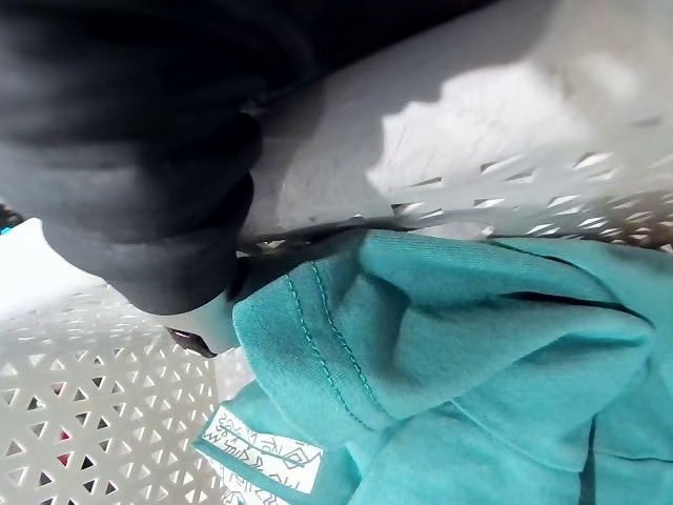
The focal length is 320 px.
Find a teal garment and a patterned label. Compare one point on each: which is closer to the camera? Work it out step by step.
Teal garment: pixel (496, 370), depth ≈ 8.3 cm
Patterned label: pixel (290, 462), depth ≈ 14.1 cm
Depths: 8.3 < 14.1
Closer to the camera: teal garment
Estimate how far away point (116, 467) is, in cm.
19.6
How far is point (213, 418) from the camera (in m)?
0.155
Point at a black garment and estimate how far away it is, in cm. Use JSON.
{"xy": [129, 144], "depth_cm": 4.0}
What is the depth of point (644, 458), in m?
0.108
